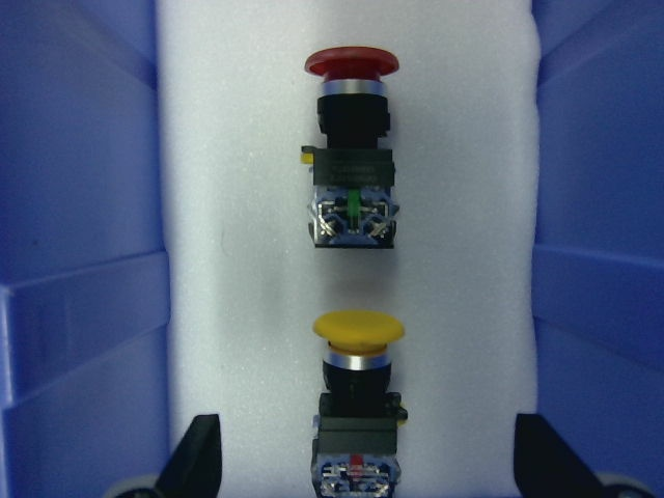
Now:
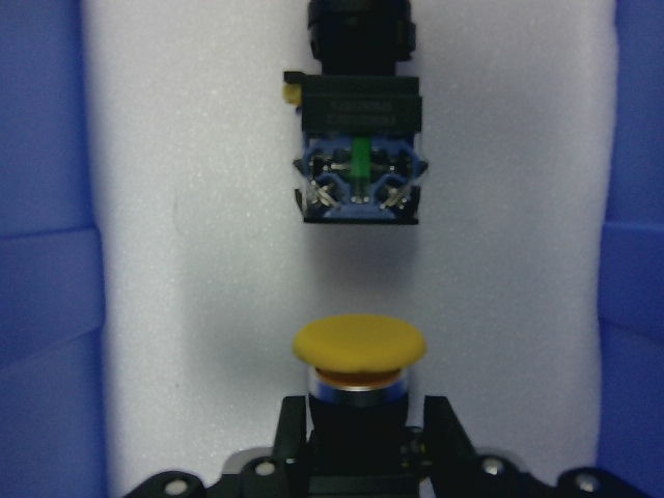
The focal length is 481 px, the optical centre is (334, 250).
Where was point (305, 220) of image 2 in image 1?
[316, 245]
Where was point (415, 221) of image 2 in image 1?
[392, 246]
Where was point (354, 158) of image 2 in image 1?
[349, 203]
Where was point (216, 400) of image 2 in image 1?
[250, 378]
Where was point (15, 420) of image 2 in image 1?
[122, 380]
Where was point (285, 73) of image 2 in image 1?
[302, 147]
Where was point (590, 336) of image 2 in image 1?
[527, 329]
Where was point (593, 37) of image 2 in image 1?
[521, 113]
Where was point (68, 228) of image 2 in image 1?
[150, 251]
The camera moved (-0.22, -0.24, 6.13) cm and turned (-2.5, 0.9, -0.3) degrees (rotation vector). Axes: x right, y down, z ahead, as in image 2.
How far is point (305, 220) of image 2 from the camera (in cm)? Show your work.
Match in image 1: (316, 245)
Lens distortion: small
With the camera's turn undone = (316, 245) rotated by (2.5, -0.9, 0.3) degrees = (308, 224)
Parallax in y = 224 - 220 = 4 px, too small to triangulate
Depth by eye ≈ 13.4 cm
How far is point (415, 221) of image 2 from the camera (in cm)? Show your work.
Match in image 1: (392, 246)
Lens distortion: small
With the camera's turn undone = (392, 246) rotated by (2.5, -0.9, 0.3) degrees = (384, 225)
Parallax in x = 384 - 415 = -31 px
Pixels from centre = 384 - 334 = 50 px
Depth = (focal length · move right - pixels from centre · move ahead) / parallax = (481 · (-0.22) - 50 · 6.13) / (-31) = (-105.82 - 306.5) / (-31) = -412.32 / (-31) = 13.3 cm
